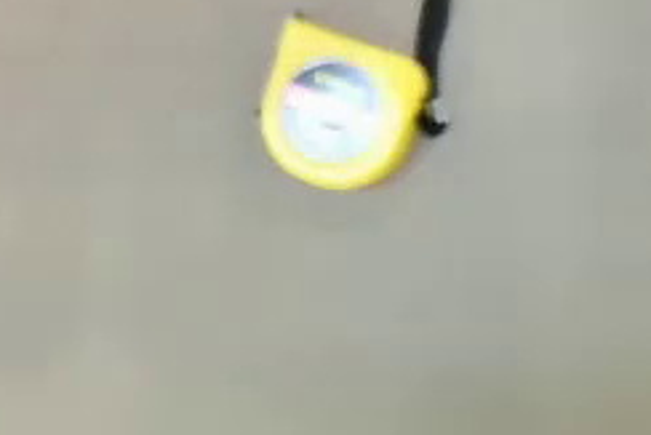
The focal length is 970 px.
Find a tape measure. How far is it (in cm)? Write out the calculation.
Pixel: (345, 108)
Endpoints: (269, 77), (437, 81)
Size in pixels = √((437 − 269)² + (81 − 77)²) = 168 px
Physical size ≈ 7.0 cm
Depth = focal length × physical size ÷ size in pixels = 970 × 7.0 ÷ 168 = 40.4 cm
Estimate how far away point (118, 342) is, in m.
0.459
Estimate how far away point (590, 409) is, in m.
0.386
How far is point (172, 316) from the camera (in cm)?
44.4
